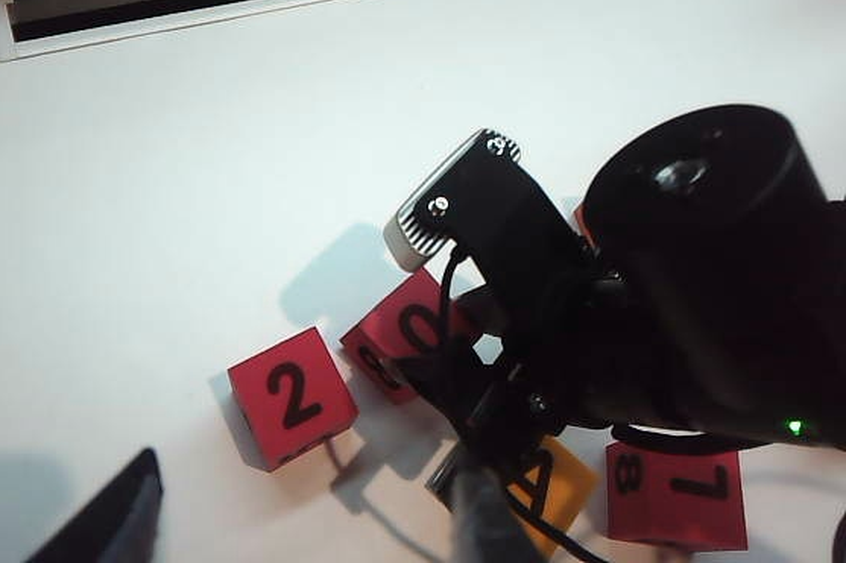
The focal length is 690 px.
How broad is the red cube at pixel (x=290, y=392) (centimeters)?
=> 5.1 cm
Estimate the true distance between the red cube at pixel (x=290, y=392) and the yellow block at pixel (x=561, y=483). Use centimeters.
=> 14.2 cm
